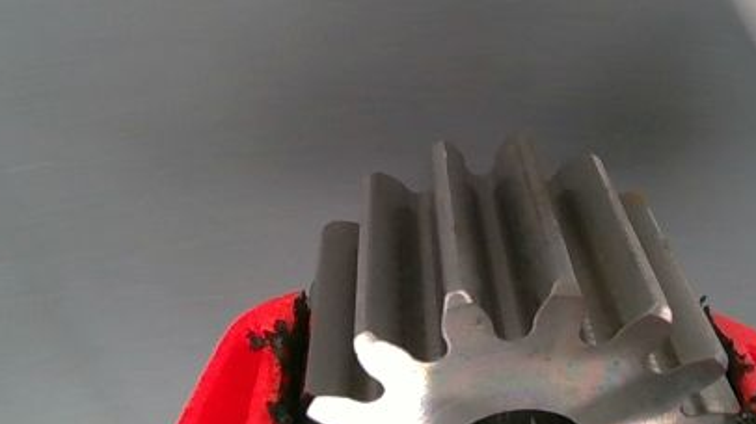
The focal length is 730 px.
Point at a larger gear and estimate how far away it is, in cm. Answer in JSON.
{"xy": [514, 376], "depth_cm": 7.3}
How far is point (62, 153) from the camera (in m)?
0.15
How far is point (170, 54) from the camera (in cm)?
13.6
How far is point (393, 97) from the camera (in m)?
0.14
